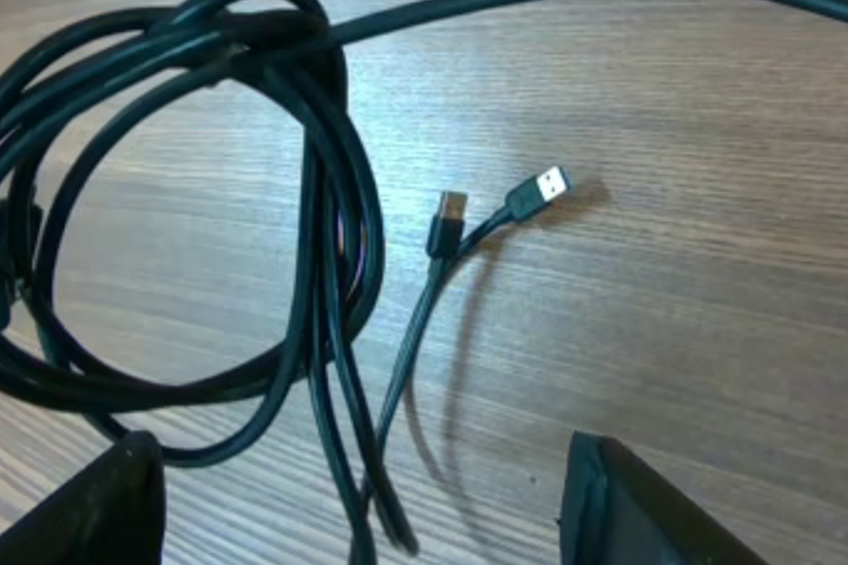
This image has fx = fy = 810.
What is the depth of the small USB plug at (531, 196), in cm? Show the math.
True size ≈ 3.0 cm
Edges: (511, 210), (565, 174)
Apparent size = √((565 − 511)² + (210 − 174)²) = 65 px
Distance from the camera = focal length × true size ÷ apparent size = 810 × 3.0 ÷ 65 = 37.4 cm
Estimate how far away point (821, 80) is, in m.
0.323
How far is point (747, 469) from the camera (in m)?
0.313
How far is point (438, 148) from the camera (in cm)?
41.5
